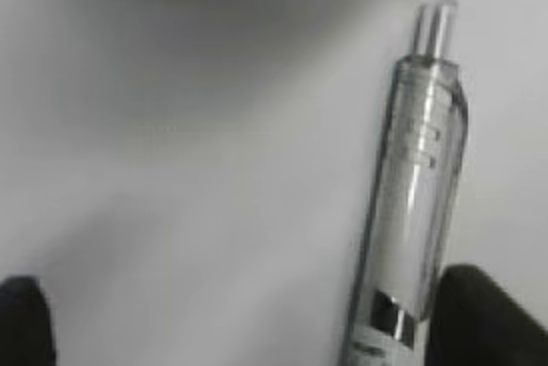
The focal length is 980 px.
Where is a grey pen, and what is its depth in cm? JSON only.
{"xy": [423, 147], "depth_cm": 17.4}
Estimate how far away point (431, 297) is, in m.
0.178
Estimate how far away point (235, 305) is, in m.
0.166
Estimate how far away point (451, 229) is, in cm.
18.3
